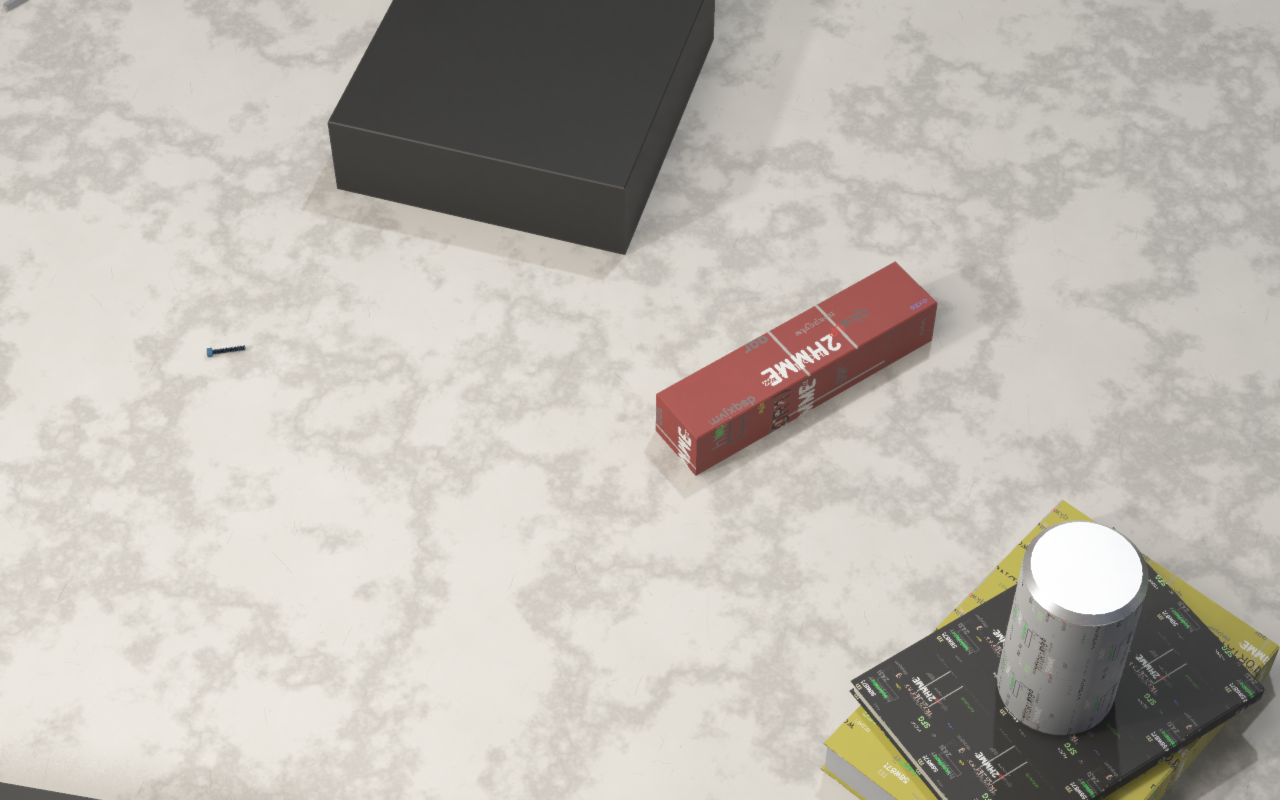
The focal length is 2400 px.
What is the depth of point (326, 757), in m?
1.38
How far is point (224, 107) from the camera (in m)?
1.69
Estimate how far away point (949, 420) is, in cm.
152.4
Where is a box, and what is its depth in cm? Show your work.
Position in the image: (794, 367)
Edge pixels: (665, 441), (925, 292)
Apparent span = √((925 - 665)² + (441 - 292)²) = 300 px
Physical span ≈ 19.5 cm
Distance = focal length · physical span / apparent span = 2400 · 19.5 / 300 = 156.0 cm
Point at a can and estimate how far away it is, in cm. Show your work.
Position in the image: (1071, 626)
Edge pixels: (1011, 610), (1130, 645)
Apparent span = √((1130 - 1011)² + (645 - 610)²) = 124 px
Physical span ≈ 6.5 cm
Distance = focal length · physical span / apparent span = 2400 · 6.5 / 124 = 125.8 cm
